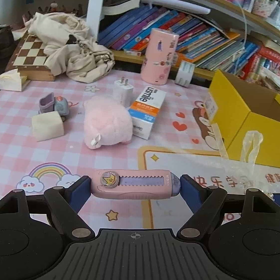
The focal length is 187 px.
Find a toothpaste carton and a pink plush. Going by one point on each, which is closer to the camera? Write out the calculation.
Toothpaste carton: pixel (148, 109), depth ≈ 36.1 cm
Pink plush: pixel (106, 122), depth ≈ 27.1 cm
Comparison: 27.1 < 36.1
Answer: pink plush
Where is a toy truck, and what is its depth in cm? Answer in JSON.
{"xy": [56, 106], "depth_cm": 32.4}
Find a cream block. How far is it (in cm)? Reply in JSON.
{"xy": [47, 125], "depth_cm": 29.0}
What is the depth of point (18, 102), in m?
0.367
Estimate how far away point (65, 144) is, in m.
0.304
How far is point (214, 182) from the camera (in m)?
0.304
